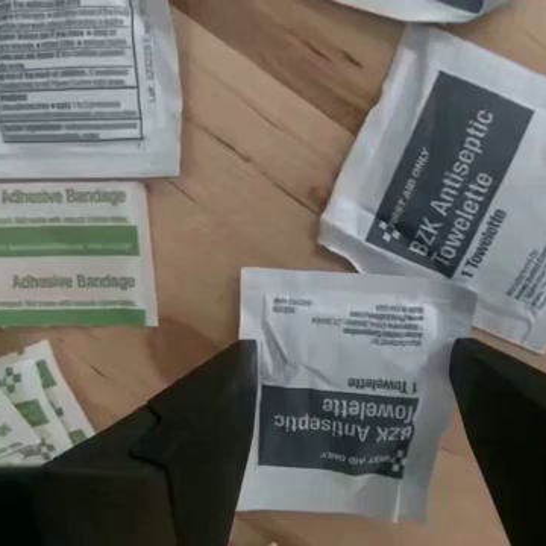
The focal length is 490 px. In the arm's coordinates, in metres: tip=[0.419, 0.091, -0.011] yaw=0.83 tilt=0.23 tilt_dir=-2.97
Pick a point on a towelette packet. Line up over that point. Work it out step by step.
Towelette packet: pixel (276, 328)
Going straight down, the gripper lands at: (364, 357)
Offset right in the image ≈ -0.020 m
Offset up in the image ≈ 0.006 m
Image right, in the arm's axes = (cos(yaw), sin(yaw)) = (cos(0.83), sin(0.83)) = (0.675, 0.738)
Image up, in the arm's axes = (-sin(yaw), cos(yaw)) = (-0.738, 0.675)
Move = offset right × image right + offset up × image up = -0.020 × (0.675, 0.738) + 0.006 × (-0.738, 0.675) = (-0.018, -0.011) m
Target = tip + move = (0.419, 0.091) + (-0.018, -0.011) = (0.401, 0.080) m
Length of the move = √((-0.018)² + (-0.011)²) = 0.021 m
Lined up before moving (within 0.02 m)? 0.021 ≥ 0.02, so no
